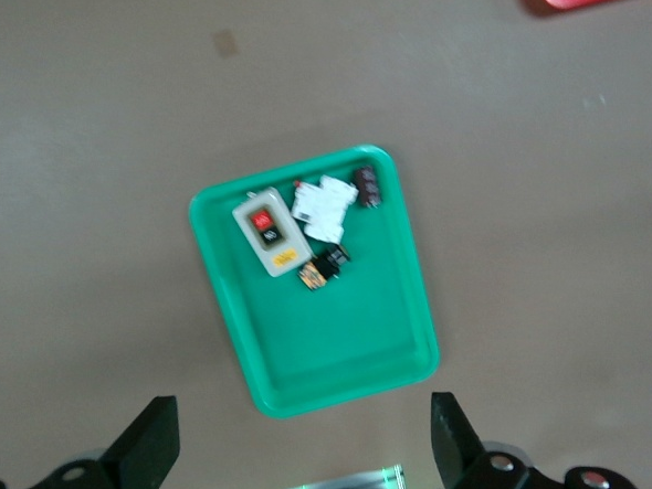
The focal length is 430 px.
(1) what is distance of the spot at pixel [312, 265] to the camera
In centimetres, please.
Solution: It's about 55.0 cm away.
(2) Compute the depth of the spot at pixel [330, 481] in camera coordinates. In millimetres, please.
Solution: 660 mm from the camera.
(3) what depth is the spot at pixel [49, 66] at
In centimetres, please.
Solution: Somewhere near 51.2 cm.
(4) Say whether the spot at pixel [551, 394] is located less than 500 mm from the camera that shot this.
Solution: No
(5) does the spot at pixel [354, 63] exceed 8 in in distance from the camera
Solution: Yes
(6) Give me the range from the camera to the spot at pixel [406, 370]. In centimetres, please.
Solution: 59.7 cm.
